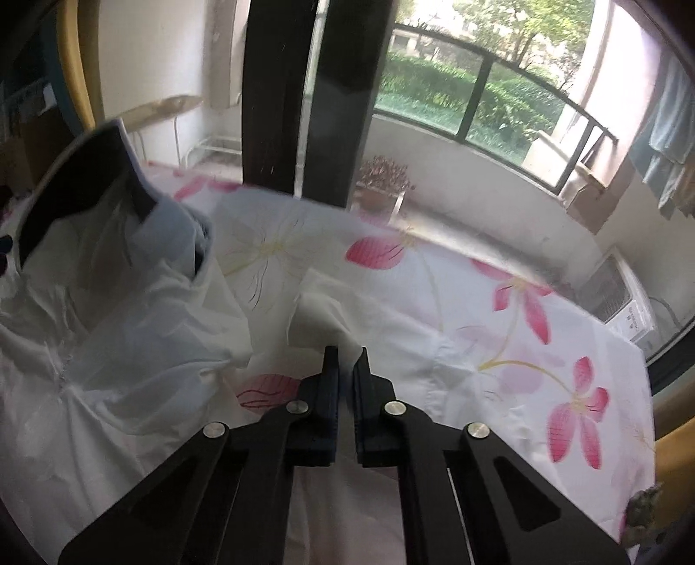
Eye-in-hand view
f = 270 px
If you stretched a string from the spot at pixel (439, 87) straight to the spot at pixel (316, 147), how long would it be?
The Euclidean distance from the spot at pixel (439, 87) to the spot at pixel (316, 147) measures 139.6 cm.
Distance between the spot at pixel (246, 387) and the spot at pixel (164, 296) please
The direct distance between the spot at pixel (246, 387) and the spot at pixel (164, 296) works out to 6.6 cm.
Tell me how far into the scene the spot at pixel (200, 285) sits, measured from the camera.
The estimated depth of the spot at pixel (200, 285) from the camera is 13.0 cm.
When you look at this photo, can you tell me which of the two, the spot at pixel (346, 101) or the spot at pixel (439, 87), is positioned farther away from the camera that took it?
Comparing the spot at pixel (439, 87) and the spot at pixel (346, 101), the more distant object is the spot at pixel (439, 87).
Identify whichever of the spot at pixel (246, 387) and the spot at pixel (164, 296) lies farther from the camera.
For the spot at pixel (246, 387) versus the spot at pixel (164, 296), the deeper object is the spot at pixel (246, 387).
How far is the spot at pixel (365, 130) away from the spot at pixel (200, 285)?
The estimated distance from the spot at pixel (200, 285) to the spot at pixel (365, 130) is 24.1 cm.
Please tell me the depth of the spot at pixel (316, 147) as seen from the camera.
Along the camera's viewing axis, the spot at pixel (316, 147) is 27.3 cm out.
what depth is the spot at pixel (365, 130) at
The spot at pixel (365, 130) appears at a camera distance of 26.1 cm.
